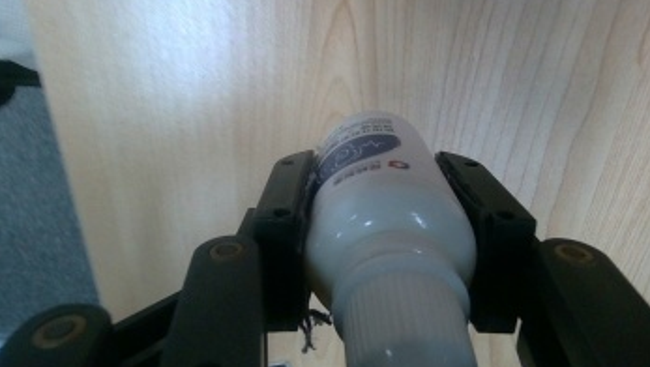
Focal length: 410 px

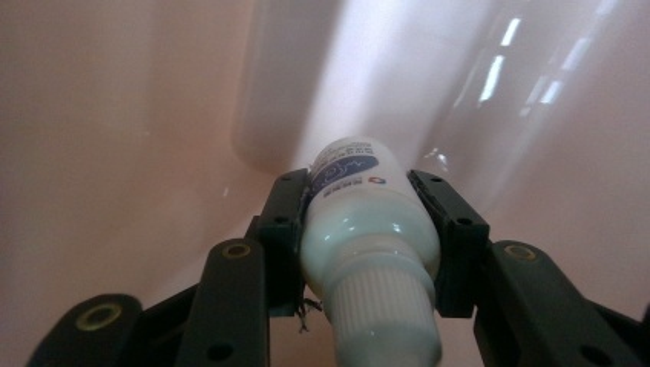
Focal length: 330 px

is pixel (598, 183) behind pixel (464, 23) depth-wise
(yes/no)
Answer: yes
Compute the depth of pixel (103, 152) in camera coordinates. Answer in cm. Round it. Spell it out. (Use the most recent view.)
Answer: seventeen centimetres
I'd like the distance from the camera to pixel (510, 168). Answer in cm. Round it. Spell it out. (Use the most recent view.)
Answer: seventeen centimetres
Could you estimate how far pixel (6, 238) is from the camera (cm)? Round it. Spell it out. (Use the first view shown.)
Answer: ninety centimetres
